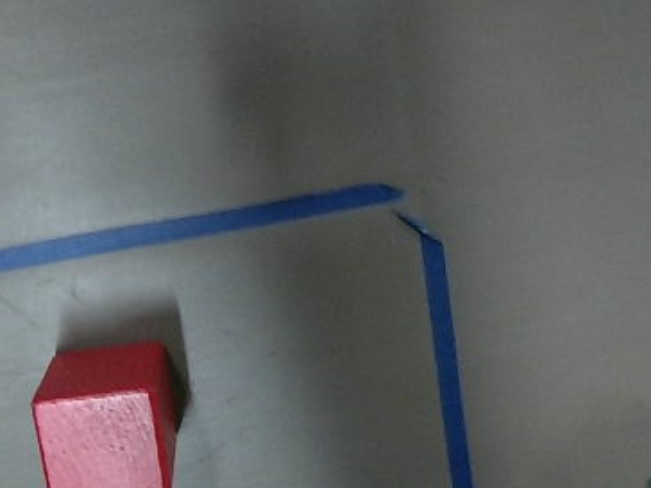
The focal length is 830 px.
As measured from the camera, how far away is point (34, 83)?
1.082 feet

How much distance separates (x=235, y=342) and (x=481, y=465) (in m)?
0.132

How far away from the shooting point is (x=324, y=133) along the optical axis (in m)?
0.349

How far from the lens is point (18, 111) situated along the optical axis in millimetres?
332

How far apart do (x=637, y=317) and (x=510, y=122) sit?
0.110 m

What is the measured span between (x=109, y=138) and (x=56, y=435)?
122 mm

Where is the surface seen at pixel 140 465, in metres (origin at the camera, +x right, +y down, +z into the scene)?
(-0.074, 0.088, 0.327)

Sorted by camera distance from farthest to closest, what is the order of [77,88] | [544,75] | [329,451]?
[329,451], [544,75], [77,88]

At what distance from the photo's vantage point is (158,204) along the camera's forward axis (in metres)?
0.349

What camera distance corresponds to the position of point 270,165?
35.0cm

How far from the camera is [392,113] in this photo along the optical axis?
0.351 meters

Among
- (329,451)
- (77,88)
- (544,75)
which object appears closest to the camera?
(77,88)

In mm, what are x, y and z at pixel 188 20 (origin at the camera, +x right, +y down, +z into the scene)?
(-55, -90, 331)

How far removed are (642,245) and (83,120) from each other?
0.818 ft

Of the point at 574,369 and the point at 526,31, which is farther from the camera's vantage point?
the point at 574,369

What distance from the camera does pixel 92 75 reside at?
332 millimetres

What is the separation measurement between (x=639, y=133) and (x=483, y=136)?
6.7 centimetres

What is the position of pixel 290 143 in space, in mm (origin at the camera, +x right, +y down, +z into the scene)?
(-15, -42, 349)

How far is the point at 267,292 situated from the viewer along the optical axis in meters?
0.365

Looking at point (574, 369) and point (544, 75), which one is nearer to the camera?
point (544, 75)

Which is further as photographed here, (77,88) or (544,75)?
(544,75)

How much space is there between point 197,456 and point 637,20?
270mm

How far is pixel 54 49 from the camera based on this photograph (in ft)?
1.073
